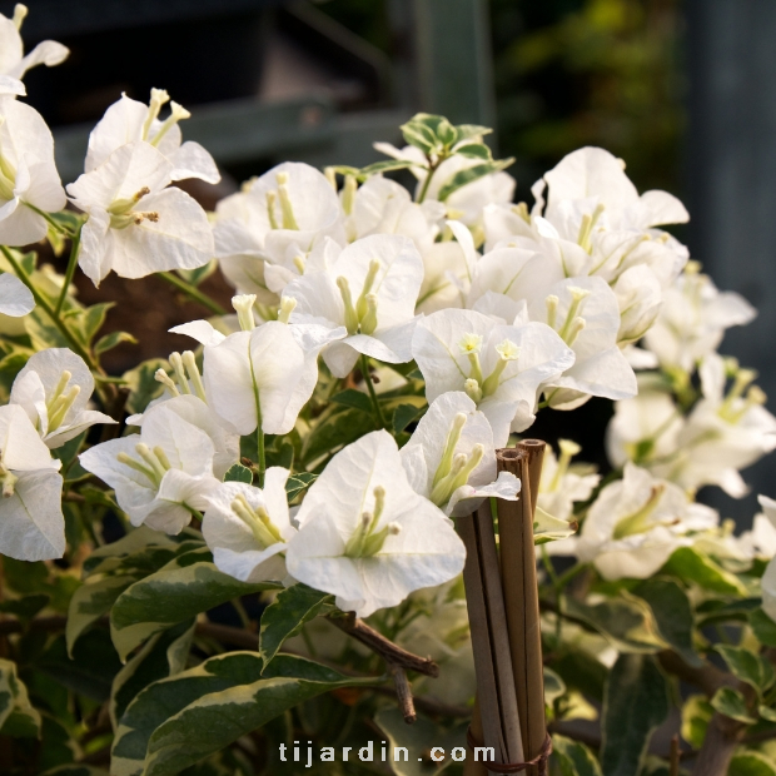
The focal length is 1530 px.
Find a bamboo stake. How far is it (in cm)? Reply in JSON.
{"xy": [523, 593], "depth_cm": 48.0}
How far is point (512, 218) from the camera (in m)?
0.557
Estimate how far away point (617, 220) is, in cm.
55.8
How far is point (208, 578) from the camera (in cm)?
49.6
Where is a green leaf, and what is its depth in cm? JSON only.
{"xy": [172, 601], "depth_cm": 50.1}
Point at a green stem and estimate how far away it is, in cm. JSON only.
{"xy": [69, 272], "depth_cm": 52.4}
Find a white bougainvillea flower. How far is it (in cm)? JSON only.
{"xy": [371, 531], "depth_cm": 45.3}
